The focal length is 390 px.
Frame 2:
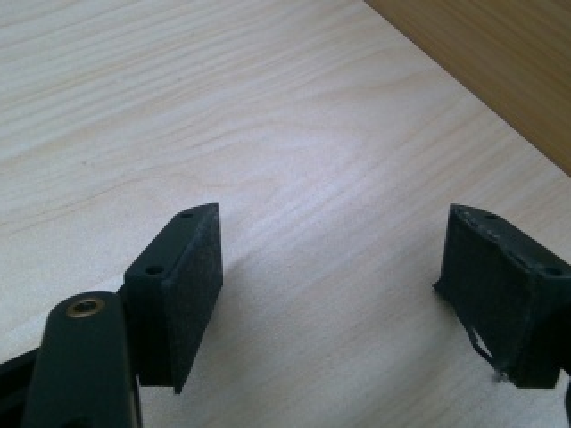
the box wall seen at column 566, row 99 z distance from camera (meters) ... 0.109
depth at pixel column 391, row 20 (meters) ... 0.159
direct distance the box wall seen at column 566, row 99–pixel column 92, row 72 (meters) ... 0.165
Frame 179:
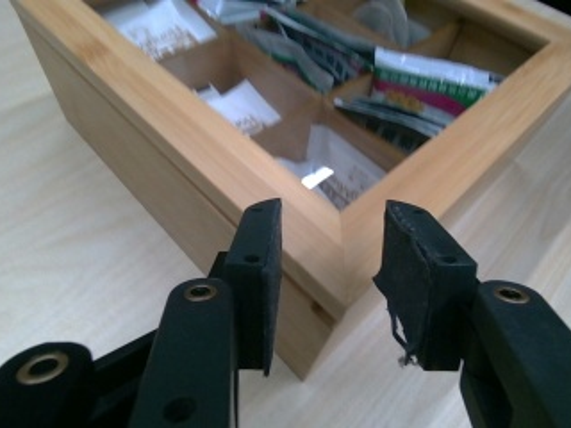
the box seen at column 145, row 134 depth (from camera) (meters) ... 0.155
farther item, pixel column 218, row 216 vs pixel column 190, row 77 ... pixel column 190, row 77
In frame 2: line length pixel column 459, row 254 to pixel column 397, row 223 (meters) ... 0.030
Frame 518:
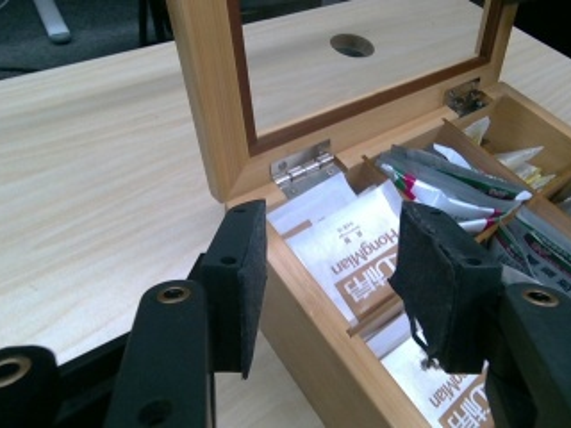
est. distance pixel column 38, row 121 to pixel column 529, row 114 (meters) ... 0.359
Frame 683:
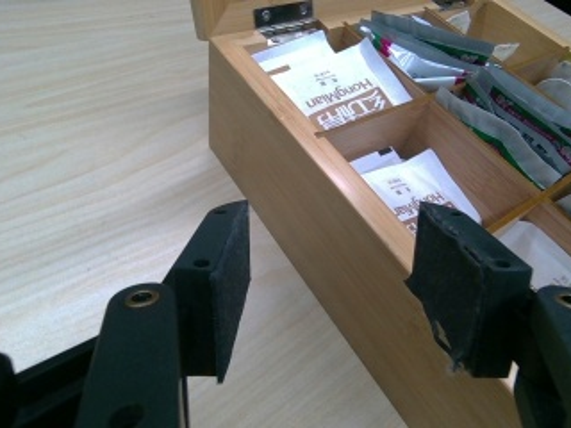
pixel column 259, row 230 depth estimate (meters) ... 0.217
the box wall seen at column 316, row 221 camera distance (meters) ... 0.168
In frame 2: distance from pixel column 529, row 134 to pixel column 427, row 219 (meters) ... 0.049
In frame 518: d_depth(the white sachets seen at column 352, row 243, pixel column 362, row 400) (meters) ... 0.042
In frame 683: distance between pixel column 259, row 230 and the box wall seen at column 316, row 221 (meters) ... 0.056
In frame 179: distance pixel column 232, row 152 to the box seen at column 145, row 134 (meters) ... 0.040
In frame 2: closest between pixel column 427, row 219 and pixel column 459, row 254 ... pixel column 459, row 254
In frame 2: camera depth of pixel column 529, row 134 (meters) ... 0.125
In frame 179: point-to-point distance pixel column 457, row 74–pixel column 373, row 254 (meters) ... 0.127
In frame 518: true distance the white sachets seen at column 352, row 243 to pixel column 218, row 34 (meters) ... 0.106
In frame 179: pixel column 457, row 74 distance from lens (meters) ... 0.194
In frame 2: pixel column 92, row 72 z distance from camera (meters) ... 0.153
